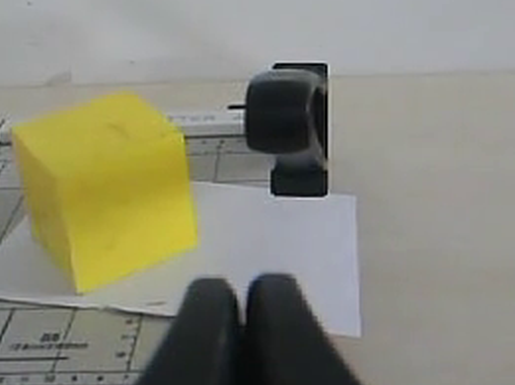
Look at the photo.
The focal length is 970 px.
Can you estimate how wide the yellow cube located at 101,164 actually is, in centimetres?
7.9 cm
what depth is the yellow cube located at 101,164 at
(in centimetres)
42.0 cm
